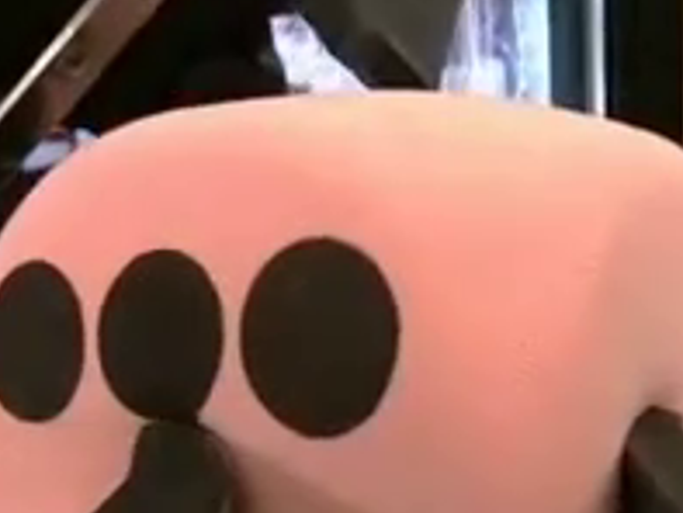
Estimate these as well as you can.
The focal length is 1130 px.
I want to know how far the point at (105,435) is from the camera. Write numbers in words.

Twelve centimetres.

How far from the camera would you say the point at (608,407) is? Write numbers in words.

Ten centimetres.

So how far away from us is the point at (240,448) in this picture? Write numbers in words.

Eleven centimetres.

Taking depth into account, what's the distance between the point at (410,143) and the point at (240,448)? Write numbers in words.

Three centimetres.

Measure how far the point at (282,178) and the point at (608,407) are from each other. Write numbers in words.

Four centimetres.

Tell me how far into the scene the point at (344,511) sits, measured from the camera. Write numbers in words.

Ten centimetres.

